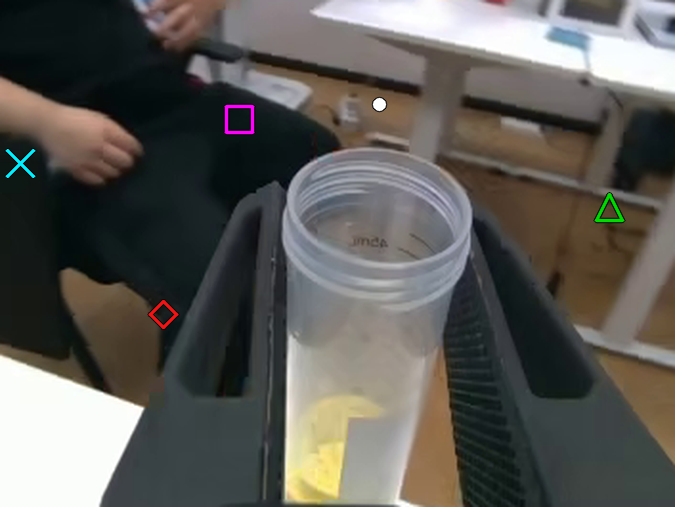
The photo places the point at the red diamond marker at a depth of 833 millimetres.
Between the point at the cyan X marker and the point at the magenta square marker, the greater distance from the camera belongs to the point at the magenta square marker.
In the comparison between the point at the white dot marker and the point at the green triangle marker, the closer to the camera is the point at the green triangle marker.
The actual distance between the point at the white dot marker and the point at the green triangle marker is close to 1172 millimetres.
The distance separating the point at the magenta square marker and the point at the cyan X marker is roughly 462 millimetres.
